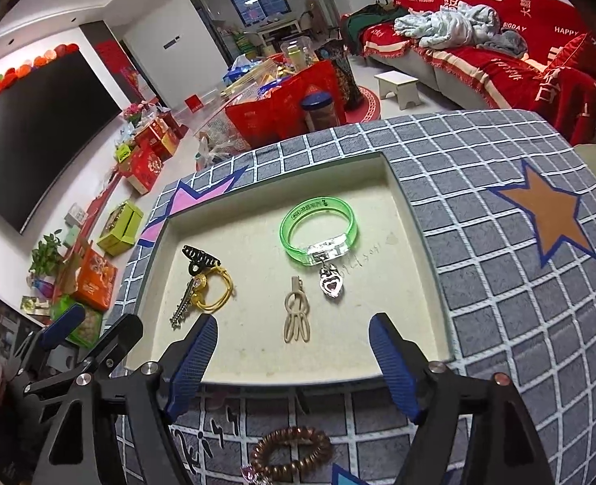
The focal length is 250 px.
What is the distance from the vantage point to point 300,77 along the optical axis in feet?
1.98

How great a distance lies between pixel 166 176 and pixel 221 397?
7.214 ft

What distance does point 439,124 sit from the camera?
0.29 meters

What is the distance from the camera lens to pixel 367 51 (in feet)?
5.74

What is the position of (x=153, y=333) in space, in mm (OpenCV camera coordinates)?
(-166, 103, 240)

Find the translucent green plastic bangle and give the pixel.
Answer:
[319, 230]

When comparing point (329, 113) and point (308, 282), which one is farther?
point (329, 113)

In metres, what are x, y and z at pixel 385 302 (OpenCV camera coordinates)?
(0.069, 0.046, 0.184)

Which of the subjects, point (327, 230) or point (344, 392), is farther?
point (327, 230)

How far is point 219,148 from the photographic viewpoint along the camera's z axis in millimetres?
746

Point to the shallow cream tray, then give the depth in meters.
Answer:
(416, 236), 0.182 meters

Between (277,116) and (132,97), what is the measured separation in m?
3.16

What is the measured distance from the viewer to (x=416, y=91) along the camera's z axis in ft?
4.11

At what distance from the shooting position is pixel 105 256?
1.43 metres

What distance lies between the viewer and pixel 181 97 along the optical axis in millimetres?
3684

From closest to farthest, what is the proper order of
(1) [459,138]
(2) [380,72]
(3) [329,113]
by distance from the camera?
(1) [459,138]
(3) [329,113]
(2) [380,72]

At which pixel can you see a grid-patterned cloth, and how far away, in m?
[481, 285], 0.161 m

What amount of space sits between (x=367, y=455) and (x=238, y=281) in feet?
0.64

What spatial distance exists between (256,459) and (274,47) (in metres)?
5.58

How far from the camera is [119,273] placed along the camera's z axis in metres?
1.34
